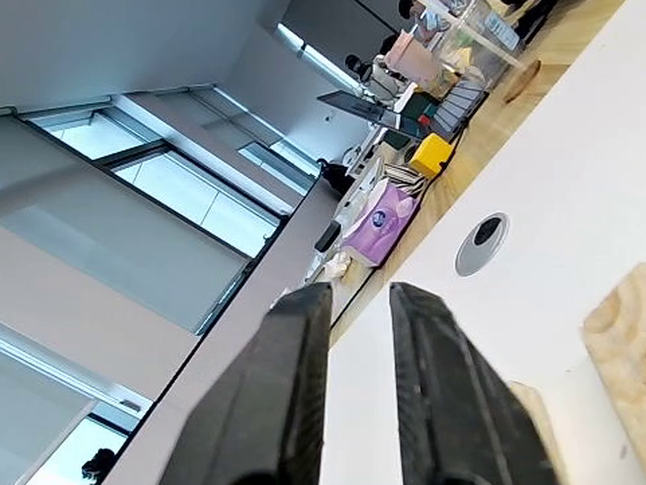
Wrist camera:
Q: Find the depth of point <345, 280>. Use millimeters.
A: 796
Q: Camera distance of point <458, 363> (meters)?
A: 0.065
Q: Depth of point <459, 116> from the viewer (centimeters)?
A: 71.8
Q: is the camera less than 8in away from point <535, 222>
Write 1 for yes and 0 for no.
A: 0
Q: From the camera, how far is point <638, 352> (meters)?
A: 0.127
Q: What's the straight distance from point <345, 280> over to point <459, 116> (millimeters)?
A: 369
